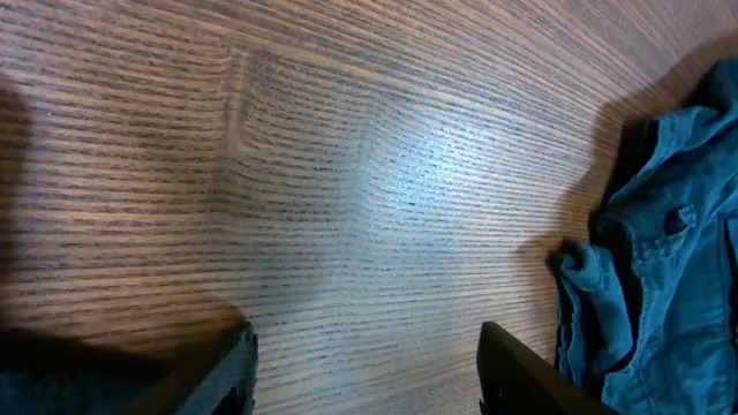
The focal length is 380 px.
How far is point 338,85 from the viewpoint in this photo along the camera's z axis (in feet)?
0.314

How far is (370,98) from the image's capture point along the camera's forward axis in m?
0.102

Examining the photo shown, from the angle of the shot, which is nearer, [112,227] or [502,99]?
[112,227]

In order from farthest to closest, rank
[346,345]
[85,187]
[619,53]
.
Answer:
[619,53], [346,345], [85,187]

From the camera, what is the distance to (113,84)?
6.9 cm

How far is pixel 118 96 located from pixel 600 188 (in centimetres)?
21.1

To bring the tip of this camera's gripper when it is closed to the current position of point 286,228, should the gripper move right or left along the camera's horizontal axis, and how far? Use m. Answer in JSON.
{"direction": "left", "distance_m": 0.021}

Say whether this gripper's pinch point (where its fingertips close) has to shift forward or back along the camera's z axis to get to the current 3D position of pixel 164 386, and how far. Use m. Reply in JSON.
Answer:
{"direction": "back", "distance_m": 0.033}

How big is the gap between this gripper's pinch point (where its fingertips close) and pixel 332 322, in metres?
0.022

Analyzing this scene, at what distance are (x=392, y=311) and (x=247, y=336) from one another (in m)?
0.054

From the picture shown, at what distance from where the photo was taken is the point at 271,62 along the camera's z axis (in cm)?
8.5

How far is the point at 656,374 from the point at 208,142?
0.276 m

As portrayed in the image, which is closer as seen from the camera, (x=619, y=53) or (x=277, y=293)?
(x=277, y=293)

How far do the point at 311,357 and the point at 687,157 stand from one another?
216 millimetres

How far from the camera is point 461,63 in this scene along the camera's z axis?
0.386ft

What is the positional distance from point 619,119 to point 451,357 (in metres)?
0.146

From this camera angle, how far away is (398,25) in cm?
10.1

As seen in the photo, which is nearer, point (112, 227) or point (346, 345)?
point (112, 227)

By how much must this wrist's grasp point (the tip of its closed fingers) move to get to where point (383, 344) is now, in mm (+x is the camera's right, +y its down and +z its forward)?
(6, 13, 35)

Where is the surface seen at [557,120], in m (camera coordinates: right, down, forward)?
(0.079, -0.037, 0.156)

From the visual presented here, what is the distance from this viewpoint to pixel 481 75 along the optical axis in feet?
0.407

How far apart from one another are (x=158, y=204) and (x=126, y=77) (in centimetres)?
2.5

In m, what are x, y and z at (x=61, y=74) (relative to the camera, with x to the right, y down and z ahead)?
(-0.054, -0.023, 0.065)

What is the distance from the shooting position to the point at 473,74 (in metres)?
0.122

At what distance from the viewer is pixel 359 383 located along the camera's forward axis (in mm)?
128

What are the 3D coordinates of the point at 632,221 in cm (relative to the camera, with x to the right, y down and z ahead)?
(12.9, 0.7, 18.2)

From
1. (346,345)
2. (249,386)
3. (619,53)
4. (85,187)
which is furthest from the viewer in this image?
(619,53)
